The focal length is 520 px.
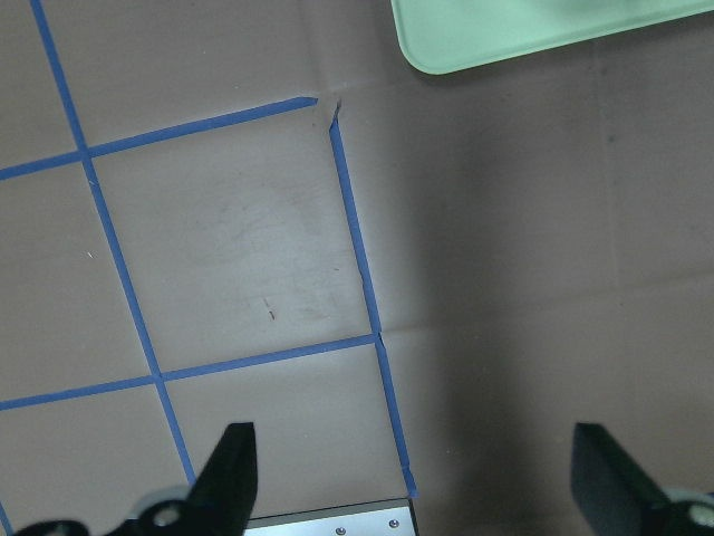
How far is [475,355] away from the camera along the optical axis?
52.8 cm

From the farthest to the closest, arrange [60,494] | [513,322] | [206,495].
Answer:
[60,494], [513,322], [206,495]

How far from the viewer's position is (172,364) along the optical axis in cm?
54.5

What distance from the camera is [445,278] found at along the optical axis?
50.9cm

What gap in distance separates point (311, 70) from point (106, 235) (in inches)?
10.15

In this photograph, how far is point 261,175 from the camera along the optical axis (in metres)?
0.490

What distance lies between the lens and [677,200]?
480mm

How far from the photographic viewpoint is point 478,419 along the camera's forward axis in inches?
21.49

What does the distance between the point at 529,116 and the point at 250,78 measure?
0.255m

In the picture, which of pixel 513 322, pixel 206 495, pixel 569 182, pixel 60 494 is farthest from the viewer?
pixel 60 494

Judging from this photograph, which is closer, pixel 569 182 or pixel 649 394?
pixel 569 182

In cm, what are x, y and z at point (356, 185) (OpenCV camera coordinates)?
(-0.5, -7.7, 48.9)

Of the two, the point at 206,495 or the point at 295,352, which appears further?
the point at 295,352

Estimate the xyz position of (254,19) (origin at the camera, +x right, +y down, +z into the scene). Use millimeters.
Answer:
(-95, -219, 457)

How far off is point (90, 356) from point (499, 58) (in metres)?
0.502

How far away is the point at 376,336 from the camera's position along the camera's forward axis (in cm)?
52.7

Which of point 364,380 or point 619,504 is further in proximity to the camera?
point 364,380

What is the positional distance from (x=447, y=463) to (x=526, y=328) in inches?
6.83

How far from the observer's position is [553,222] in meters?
0.490

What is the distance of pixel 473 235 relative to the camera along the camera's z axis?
49.7 centimetres

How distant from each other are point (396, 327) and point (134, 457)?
13.03 inches

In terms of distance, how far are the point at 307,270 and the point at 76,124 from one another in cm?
25.7

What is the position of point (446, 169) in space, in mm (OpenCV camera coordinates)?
(79, -91, 482)
